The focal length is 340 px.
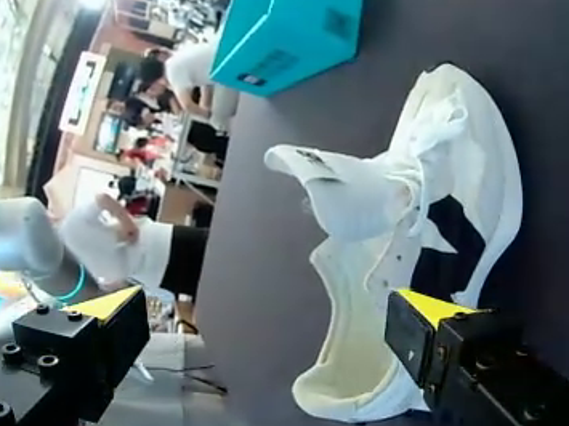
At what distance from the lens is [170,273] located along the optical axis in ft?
5.364

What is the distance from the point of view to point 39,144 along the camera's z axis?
5.390 meters

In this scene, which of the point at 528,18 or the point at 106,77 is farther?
the point at 106,77

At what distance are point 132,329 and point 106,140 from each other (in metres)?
6.441

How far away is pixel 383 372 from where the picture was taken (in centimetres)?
21.5

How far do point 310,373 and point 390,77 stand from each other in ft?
1.079

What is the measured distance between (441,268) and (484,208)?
0.051 metres

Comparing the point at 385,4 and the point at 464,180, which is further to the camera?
the point at 385,4

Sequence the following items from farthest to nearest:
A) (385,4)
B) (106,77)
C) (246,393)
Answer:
(106,77) > (246,393) > (385,4)

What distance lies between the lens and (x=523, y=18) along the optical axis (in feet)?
0.659

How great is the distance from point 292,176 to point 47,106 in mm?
6861

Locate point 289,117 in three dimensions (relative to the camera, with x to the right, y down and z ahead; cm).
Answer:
(1.0, -17.8, 61.3)

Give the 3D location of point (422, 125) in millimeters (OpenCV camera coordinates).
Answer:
(94, -57, 209)

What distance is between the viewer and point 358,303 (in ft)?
0.795

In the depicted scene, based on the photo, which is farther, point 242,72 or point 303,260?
point 242,72

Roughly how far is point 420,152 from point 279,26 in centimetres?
30.1

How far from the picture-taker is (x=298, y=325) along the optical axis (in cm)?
45.7

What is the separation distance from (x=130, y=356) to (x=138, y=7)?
6759 mm

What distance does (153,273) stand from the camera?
1.612 metres

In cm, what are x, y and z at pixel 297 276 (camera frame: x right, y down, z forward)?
(1.9, 9.3, 49.1)

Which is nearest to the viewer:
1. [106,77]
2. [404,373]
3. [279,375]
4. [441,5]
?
[404,373]

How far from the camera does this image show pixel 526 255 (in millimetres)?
198

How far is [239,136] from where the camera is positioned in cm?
88.6
